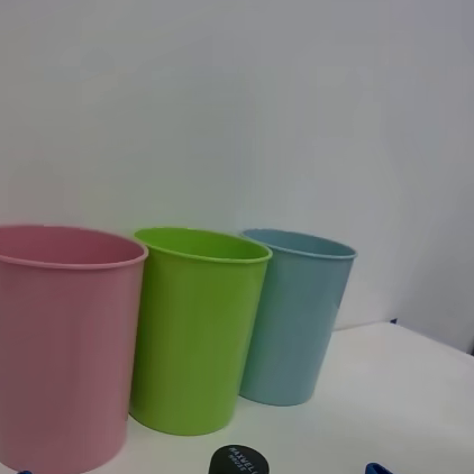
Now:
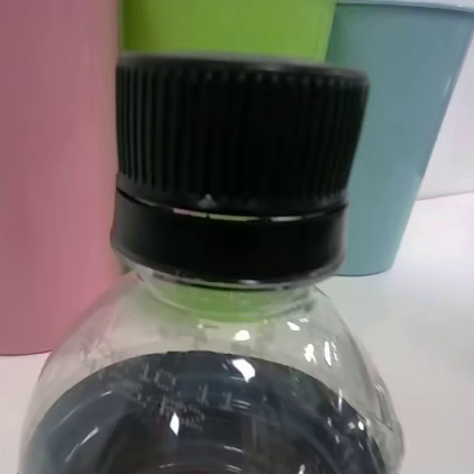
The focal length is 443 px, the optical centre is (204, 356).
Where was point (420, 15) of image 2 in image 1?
[320, 260]
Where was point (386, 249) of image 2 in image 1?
[309, 386]
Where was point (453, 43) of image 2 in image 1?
[341, 273]
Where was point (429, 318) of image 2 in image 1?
[336, 439]
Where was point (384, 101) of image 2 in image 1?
[302, 302]
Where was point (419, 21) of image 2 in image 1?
[320, 263]
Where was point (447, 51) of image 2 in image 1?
[338, 277]
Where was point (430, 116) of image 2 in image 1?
[332, 309]
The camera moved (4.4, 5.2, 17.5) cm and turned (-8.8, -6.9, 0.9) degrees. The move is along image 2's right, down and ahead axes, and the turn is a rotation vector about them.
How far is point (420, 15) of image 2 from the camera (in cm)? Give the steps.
Match in image 1: (320, 260)
Lens distortion: small
With the camera's turn undone = (320, 260) rotated by (8.8, 6.9, -0.9) degrees = (384, 177)
Parallax in y = 177 − 15 = 162 px
Pixels from centre = 177 − 356 = -179 px
Depth = (focal length × move down − pixels from centre × move ahead) / parallax = (443 × 5.2 − (-179) × 17.5) / 162 = (2303.6 − (-3132.5)) / 162 = 5436.1 / 162 = 33.6 cm
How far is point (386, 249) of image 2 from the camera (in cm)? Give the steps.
Match in image 1: (309, 386)
Lens distortion: small
With the camera's turn undone = (309, 386) rotated by (8.8, 6.9, -0.9) degrees = (368, 315)
Parallax in y = 315 − 249 = 66 px
Pixels from centre = 315 − 356 = -41 px
Depth = (focal length × move down − pixels from centre × move ahead) / parallax = (443 × 5.2 − (-41) × 17.5) / 66 = (2303.6 − (-717.5)) / 66 = 3021.1 / 66 = 45.8 cm
